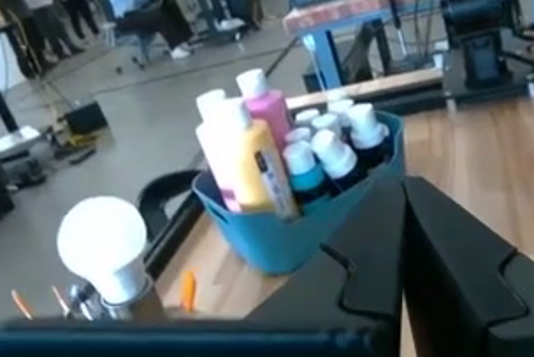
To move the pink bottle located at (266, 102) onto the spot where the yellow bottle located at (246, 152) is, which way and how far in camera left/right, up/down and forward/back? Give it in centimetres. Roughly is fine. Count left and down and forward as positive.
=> (1, 4, -7)
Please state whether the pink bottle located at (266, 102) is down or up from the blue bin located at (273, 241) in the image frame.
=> up
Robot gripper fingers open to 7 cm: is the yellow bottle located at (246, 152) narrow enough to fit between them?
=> yes
